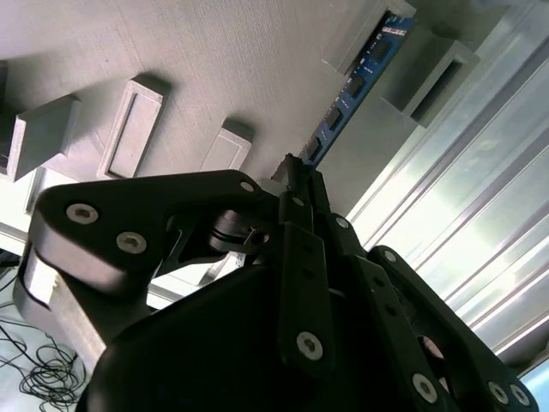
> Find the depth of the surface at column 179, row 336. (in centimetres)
6.1 cm
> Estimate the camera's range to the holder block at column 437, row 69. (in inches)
5.6 in
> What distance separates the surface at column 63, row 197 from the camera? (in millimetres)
74 mm
